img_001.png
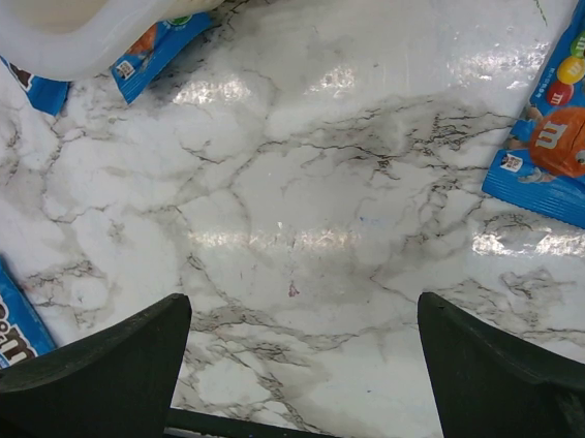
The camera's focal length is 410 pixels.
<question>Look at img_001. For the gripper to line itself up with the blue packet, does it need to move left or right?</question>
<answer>right</answer>
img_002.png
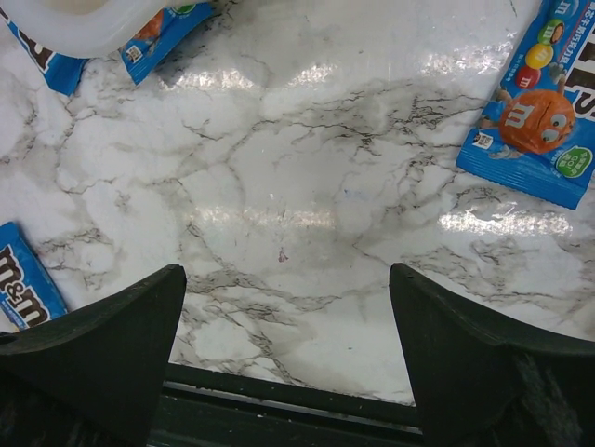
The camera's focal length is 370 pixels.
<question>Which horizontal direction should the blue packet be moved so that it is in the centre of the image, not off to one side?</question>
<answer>left</answer>
